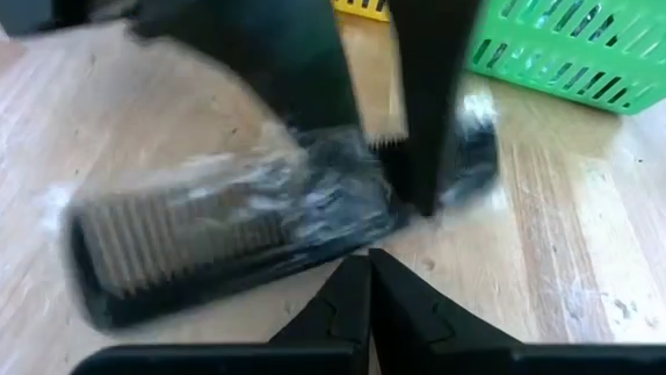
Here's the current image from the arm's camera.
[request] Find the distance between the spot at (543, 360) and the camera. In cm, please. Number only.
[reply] 3.5
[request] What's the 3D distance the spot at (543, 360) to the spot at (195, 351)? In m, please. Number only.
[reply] 0.033
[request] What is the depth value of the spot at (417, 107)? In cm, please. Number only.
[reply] 8.8
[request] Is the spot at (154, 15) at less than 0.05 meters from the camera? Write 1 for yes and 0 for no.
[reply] 0
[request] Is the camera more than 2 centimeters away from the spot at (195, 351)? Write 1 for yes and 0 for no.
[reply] 1
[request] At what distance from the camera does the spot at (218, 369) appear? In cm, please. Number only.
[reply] 3.5
